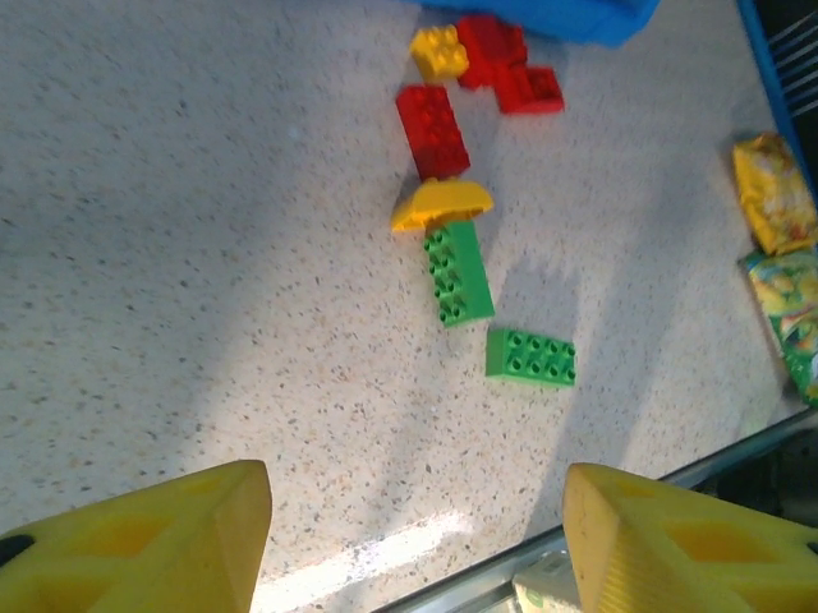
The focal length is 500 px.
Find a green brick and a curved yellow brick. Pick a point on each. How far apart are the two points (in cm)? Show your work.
Green brick: pixel (455, 262), depth ≈ 31.1 cm
Curved yellow brick: pixel (447, 201), depth ≈ 31.3 cm
Gap in the image plane ≈ 3.9 cm
Depth gap = 31.3 - 31.1 = 0.2 cm
Total distance = √(gap in the image plane² + depth gap²) = √(3.9² + 0.2²) = 3.9 cm
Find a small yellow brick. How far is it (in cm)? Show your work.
Location: (439, 54)
Edge pixels: (414, 58), (464, 48)
Apparent size = √((464 - 414)² + (58 - 48)²) = 51 px
True size ≈ 3.7 cm
Distance from the camera = focal length · true size / apparent size = 500 · 3.7 / 51 = 36.3 cm
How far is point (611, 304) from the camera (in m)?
0.412
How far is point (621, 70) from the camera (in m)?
0.495
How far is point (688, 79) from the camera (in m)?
0.554
